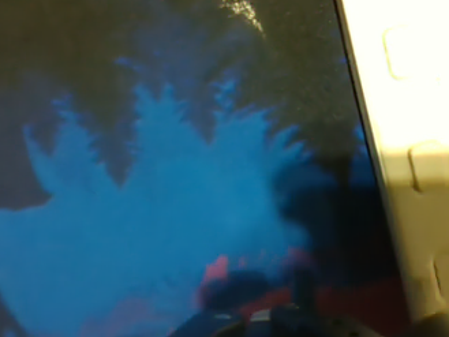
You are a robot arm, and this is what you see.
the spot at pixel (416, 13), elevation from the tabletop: 0.03 metres
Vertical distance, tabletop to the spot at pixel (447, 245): 0.03 metres
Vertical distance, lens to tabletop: 0.24 metres
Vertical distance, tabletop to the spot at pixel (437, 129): 0.03 metres
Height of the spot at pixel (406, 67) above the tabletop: 0.03 metres
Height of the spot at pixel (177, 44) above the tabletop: 0.00 metres
